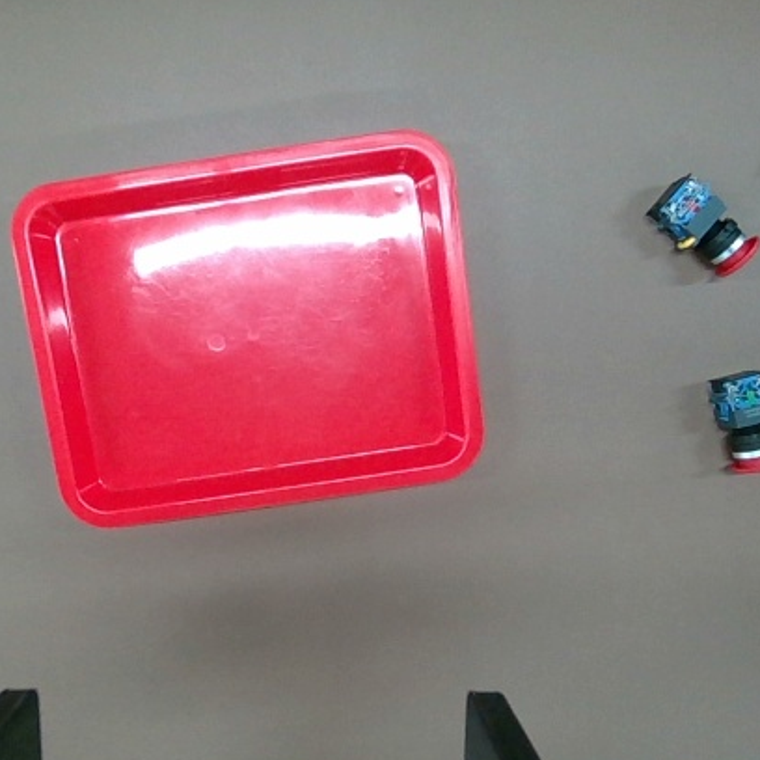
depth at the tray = 23in.
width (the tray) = 13in.
